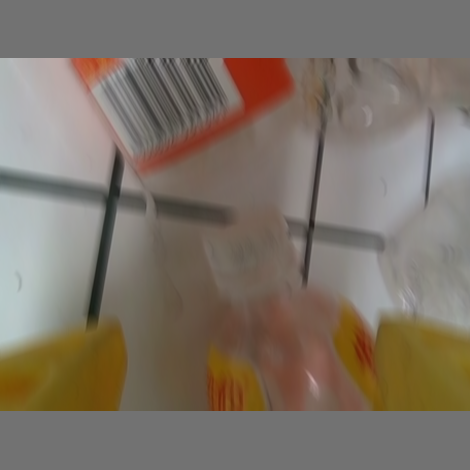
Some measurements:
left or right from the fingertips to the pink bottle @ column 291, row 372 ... right
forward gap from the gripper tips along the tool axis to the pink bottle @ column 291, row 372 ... 17mm
